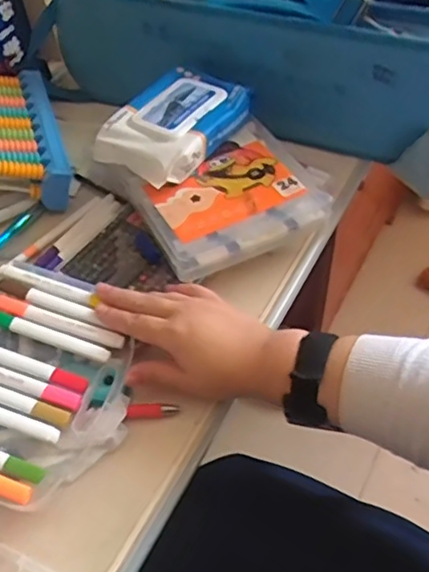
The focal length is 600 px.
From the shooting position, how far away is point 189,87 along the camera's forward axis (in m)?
0.627

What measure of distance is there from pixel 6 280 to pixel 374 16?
425 mm

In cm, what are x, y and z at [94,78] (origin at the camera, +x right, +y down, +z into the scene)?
(-14.7, -25.1, 74.9)

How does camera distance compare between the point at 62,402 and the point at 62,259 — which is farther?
the point at 62,259

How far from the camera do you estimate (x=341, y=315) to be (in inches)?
48.86

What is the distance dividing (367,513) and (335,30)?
1.450ft

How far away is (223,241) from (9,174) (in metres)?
0.239

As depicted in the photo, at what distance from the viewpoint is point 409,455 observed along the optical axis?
1.374 ft

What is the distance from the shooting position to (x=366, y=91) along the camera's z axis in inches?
24.40

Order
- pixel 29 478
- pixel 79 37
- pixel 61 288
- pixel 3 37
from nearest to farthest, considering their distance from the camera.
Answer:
pixel 29 478 → pixel 61 288 → pixel 79 37 → pixel 3 37

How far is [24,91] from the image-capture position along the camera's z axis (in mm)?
721

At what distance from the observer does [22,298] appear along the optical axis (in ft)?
1.747

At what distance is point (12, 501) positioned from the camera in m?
0.436

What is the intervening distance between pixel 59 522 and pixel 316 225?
0.348 meters

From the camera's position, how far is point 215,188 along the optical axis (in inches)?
23.04

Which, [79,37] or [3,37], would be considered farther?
[3,37]

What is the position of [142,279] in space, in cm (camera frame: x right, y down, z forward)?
(-6.8, -0.5, 56.9)

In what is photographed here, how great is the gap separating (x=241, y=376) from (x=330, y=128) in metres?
0.332

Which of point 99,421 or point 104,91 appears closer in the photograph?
point 99,421

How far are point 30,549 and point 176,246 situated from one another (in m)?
0.275

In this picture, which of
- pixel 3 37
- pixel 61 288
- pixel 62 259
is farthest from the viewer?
pixel 3 37

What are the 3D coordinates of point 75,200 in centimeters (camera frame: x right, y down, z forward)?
(-15.3, -9.3, 67.1)

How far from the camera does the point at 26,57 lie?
0.828 metres
